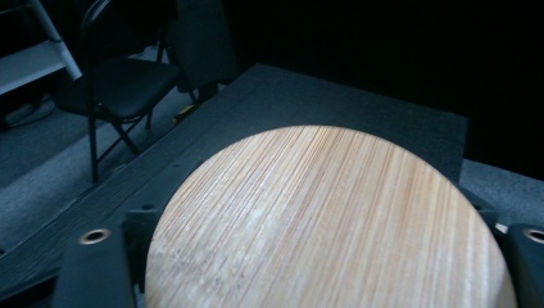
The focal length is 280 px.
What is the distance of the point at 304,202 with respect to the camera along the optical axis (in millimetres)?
70

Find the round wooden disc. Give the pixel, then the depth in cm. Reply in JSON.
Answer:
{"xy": [327, 225], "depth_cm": 6.5}

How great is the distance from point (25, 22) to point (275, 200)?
242.5 cm

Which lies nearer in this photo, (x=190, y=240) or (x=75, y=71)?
(x=190, y=240)

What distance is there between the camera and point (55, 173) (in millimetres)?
1443

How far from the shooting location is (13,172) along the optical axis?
57.46 inches

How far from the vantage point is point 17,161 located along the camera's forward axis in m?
1.521

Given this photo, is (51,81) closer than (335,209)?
No

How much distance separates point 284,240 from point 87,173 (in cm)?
167.7

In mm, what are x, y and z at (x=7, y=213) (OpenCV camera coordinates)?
(-1222, 274, 1276)

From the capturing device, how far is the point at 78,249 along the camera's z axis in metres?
0.064

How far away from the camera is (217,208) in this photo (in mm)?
71

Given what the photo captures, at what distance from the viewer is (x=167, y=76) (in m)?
1.230

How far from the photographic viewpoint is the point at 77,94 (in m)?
1.073

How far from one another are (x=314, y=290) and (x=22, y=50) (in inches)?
95.51

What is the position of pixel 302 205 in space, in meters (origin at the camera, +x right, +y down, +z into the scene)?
(0.007, 0.013, 0.069)

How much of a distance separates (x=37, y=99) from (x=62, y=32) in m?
0.545

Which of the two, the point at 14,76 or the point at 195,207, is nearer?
the point at 195,207
